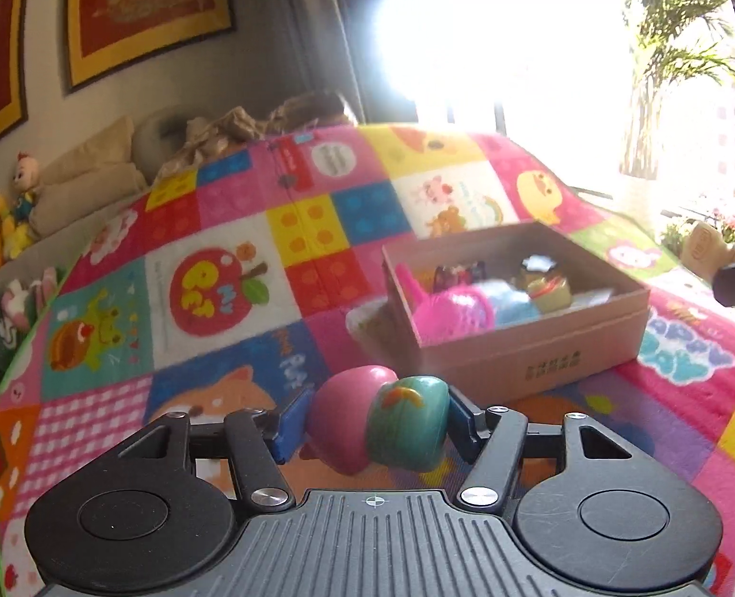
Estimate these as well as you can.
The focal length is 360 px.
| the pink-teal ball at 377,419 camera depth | 0.11 m |
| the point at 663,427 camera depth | 0.18 m |
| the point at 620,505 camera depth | 0.05 m |
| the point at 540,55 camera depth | 1.76 m |
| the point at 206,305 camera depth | 0.44 m |
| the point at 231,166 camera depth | 0.55 m |
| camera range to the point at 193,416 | 0.30 m |
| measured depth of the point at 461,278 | 0.36 m |
